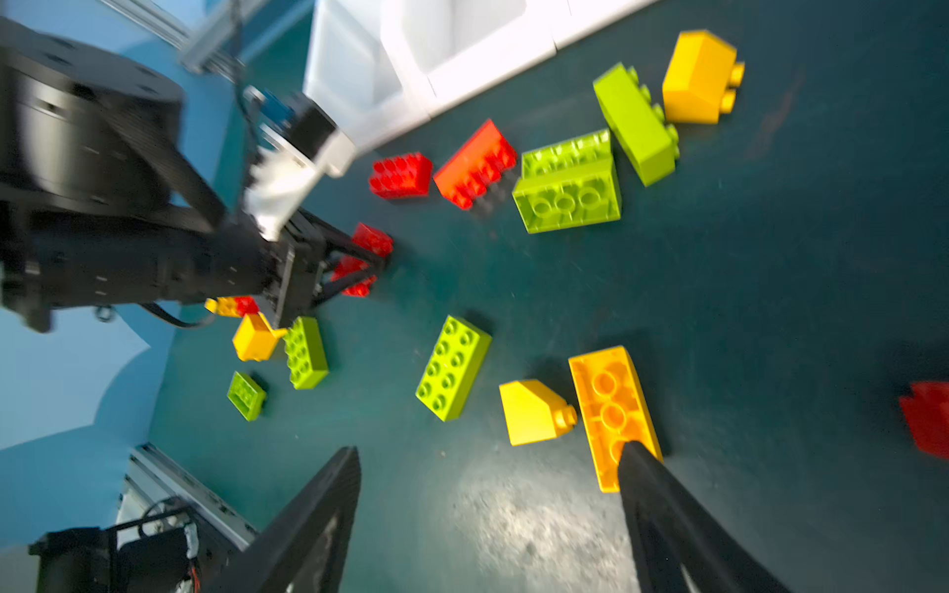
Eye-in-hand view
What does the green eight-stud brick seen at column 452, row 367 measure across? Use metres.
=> 0.037 metres.
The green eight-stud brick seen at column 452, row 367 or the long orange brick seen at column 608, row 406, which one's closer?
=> The long orange brick.
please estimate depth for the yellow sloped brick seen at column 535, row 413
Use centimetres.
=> 19.2 centimetres.
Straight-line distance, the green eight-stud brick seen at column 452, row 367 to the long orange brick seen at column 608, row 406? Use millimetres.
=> 109 millimetres.
